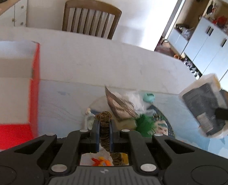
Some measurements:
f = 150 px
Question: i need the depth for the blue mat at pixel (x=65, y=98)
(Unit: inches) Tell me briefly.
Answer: Roughly 14.3 inches.

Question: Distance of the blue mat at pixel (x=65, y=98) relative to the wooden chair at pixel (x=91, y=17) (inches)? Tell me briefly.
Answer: Estimated: 39.1 inches.

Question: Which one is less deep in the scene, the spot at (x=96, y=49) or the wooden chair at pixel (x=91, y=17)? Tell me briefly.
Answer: Closer: the spot at (x=96, y=49)

